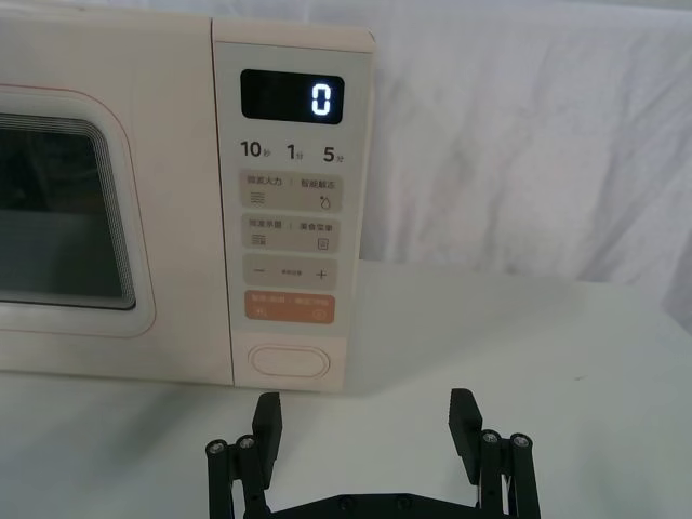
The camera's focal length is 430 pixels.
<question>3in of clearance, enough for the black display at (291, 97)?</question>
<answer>Yes.</answer>
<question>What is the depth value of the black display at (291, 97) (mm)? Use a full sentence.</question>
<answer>Seen from the camera, the black display at (291, 97) lies at a depth of 243mm.</answer>
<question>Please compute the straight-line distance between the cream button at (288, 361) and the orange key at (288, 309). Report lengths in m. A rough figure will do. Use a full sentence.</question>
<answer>The direct distance between the cream button at (288, 361) and the orange key at (288, 309) works out to 0.05m.</answer>
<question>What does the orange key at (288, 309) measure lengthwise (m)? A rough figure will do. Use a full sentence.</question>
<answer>Lengthwise, the orange key at (288, 309) comes in at around 0.07m.</answer>
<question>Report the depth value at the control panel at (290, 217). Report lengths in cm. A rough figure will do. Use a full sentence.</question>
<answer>The control panel at (290, 217) appears at a camera distance of 28cm.</answer>
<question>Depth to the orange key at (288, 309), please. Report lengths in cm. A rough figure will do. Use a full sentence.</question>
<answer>The orange key at (288, 309) sits 31cm from the camera.</answer>
